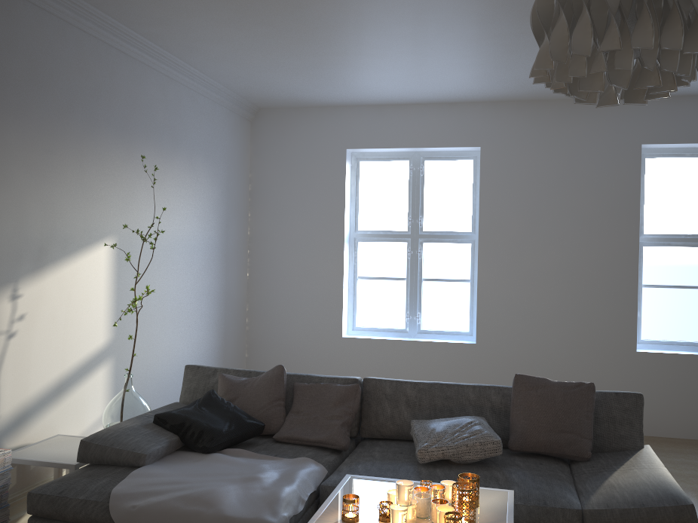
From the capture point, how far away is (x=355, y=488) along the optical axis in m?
2.59

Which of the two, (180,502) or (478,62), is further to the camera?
(478,62)

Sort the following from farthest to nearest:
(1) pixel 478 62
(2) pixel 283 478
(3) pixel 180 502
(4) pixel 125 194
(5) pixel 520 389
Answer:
1. (1) pixel 478 62
2. (4) pixel 125 194
3. (5) pixel 520 389
4. (2) pixel 283 478
5. (3) pixel 180 502

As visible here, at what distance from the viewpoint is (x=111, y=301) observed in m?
4.20

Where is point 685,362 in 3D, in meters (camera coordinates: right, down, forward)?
(2.74, 0.82, 5.38)

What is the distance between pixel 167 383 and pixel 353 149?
2636 mm

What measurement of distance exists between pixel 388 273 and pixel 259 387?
2741 mm

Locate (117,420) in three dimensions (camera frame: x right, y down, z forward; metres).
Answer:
(-1.28, 0.89, 3.74)

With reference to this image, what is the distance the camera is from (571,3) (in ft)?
4.16

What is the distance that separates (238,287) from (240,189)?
35.1 inches

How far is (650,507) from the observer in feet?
8.45

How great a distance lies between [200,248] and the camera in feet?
17.6

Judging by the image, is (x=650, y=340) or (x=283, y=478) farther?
(x=650, y=340)

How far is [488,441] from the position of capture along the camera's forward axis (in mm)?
3076

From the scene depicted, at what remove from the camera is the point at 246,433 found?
3.35 metres

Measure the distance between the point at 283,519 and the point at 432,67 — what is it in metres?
3.39

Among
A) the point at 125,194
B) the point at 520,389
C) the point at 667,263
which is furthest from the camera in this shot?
the point at 667,263

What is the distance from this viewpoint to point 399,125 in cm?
596

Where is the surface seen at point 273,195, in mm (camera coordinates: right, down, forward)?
(-698, -614, 6243)

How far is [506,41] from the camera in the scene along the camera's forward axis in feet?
13.8

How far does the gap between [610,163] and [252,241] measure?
10.6 ft

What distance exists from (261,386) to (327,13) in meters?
2.13

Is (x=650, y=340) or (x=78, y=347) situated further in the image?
(x=650, y=340)
